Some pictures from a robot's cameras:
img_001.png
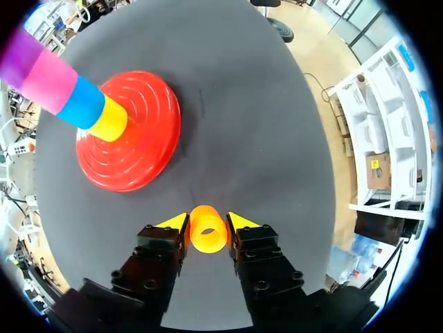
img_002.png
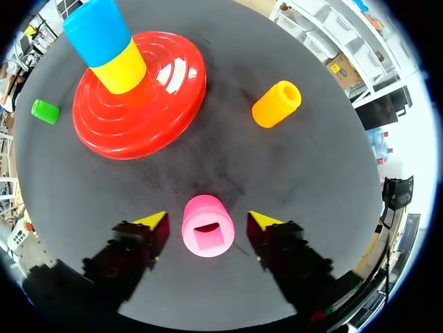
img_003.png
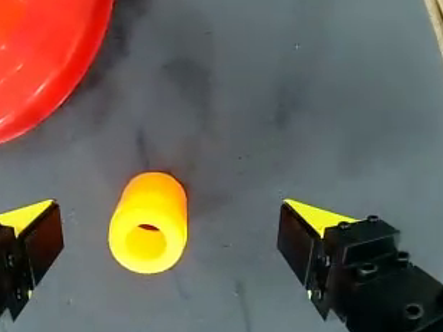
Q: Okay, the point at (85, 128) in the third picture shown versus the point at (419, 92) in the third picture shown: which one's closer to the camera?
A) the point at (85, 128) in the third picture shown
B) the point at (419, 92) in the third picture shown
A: A)
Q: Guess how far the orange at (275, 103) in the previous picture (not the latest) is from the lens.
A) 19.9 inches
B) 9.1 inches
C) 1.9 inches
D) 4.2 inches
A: D)
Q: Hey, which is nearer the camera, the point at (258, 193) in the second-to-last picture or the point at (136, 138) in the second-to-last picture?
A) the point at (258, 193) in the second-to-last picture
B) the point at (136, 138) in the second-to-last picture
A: B)
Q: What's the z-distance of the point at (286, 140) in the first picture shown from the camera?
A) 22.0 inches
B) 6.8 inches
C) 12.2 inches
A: B)
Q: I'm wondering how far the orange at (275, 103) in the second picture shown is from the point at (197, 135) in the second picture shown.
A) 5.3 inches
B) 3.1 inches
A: B)
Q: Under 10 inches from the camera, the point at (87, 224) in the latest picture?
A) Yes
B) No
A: A)
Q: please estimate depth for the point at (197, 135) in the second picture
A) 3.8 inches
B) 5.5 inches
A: B)
